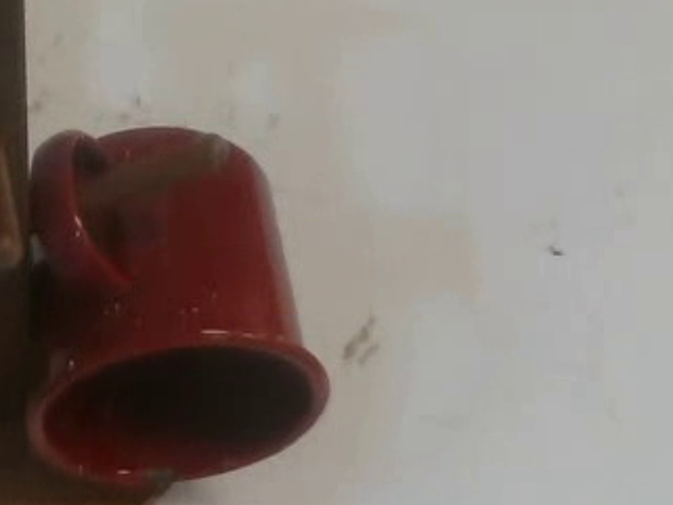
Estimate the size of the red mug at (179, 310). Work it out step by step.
Real size ≈ 12.7 cm
Endpoints: (179, 128), (179, 478)
Size in the image = 478 - 128 = 350 px
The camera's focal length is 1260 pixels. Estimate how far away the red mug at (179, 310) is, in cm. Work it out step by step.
Distance = focal length · real size / size in the image = 1260 · 12.7 / 350 = 45.7 cm
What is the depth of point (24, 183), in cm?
33.8
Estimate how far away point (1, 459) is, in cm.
47.3
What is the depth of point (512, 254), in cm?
56.3
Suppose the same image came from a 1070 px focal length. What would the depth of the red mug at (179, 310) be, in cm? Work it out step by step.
Distance = focal length · real size / size in the image = 1070 · 12.7 / 350 = 38.8 cm
